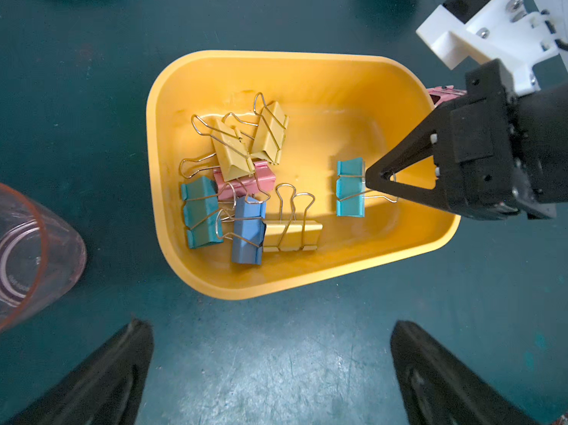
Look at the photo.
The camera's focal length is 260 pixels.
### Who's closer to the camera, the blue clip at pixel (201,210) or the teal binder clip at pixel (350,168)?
blue clip

